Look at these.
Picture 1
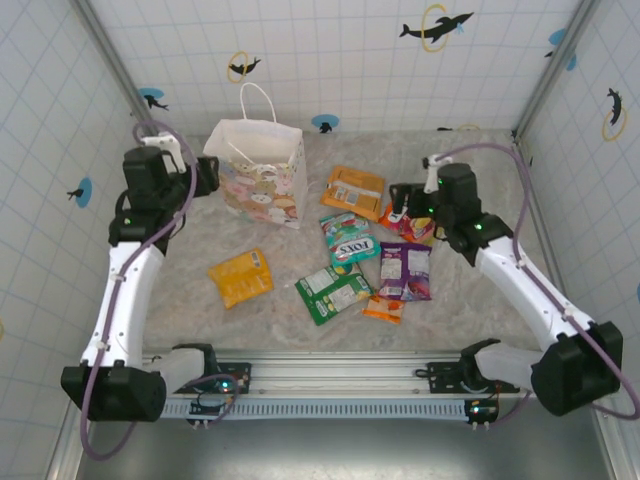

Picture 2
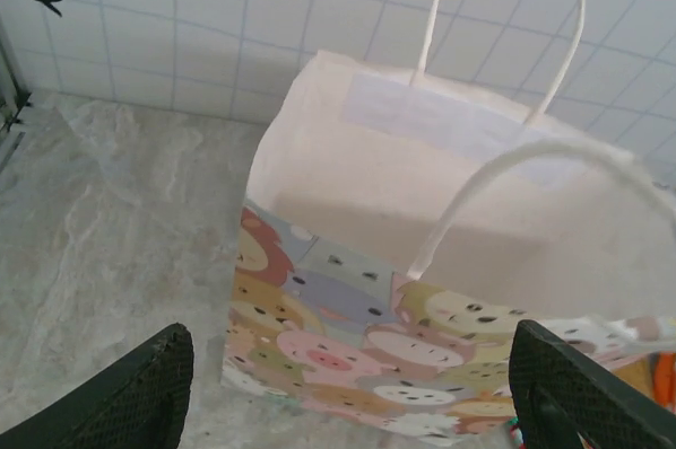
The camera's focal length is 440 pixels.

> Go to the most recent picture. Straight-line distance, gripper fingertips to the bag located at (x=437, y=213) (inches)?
Approx. 10.0 in.
